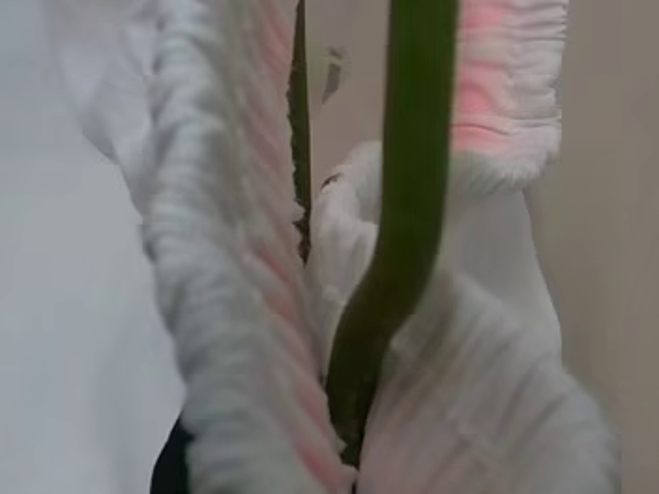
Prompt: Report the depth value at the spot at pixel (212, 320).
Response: 3.9 inches

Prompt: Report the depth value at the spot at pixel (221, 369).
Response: 3.9 inches

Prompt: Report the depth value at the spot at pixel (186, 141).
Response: 3.8 inches

